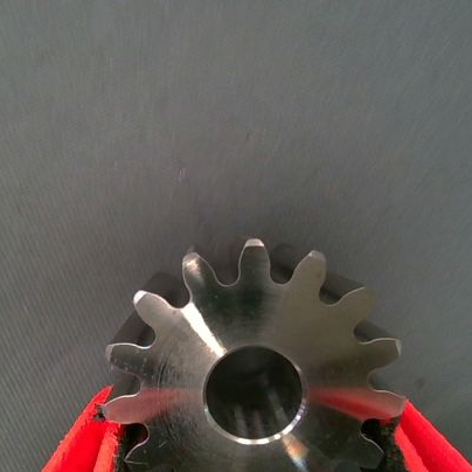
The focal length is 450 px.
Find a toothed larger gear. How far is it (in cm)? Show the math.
Location: (285, 409)
Endpoints: (150, 466), (372, 296)
Size in the image = √((372 - 150)² + (466 - 296)²) = 280 px
Physical size ≈ 4.6 cm
Depth = focal length × physical size / size in the image = 450 × 4.6 / 280 = 7.4 cm
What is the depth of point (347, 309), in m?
0.07
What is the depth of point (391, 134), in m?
0.11
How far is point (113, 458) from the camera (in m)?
0.07
